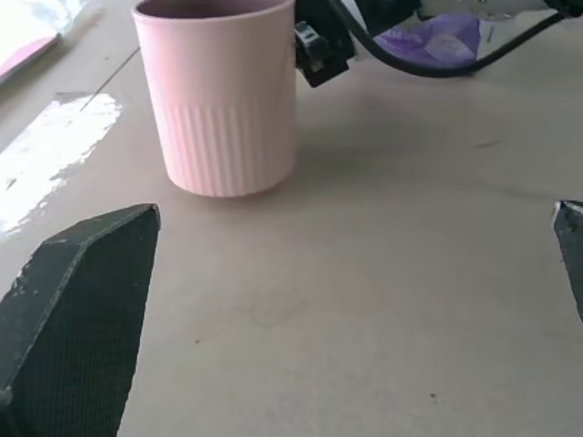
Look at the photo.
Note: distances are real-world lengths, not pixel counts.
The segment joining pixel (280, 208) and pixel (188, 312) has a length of 8.0 centimeters.
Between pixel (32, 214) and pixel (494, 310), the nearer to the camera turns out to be pixel (494, 310).
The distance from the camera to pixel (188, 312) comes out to 25.9 centimeters.
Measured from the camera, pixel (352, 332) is 24.4 centimeters away.
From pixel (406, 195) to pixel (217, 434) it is 16.6 centimeters.
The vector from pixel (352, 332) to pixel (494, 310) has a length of 6.5 centimeters.
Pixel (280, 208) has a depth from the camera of 30.9 centimeters.
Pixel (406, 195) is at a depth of 31.5 centimeters.
